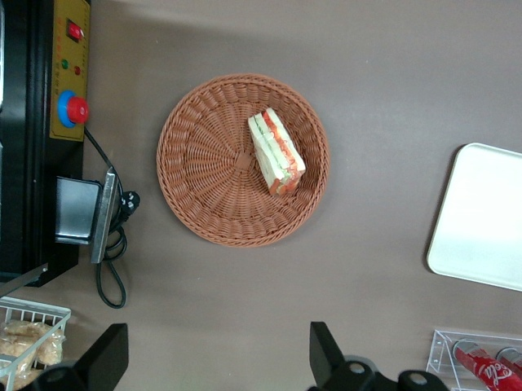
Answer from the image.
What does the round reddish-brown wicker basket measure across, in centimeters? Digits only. 29.1
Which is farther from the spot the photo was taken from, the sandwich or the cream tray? cream tray
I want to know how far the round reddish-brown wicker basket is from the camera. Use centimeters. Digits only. 57.1
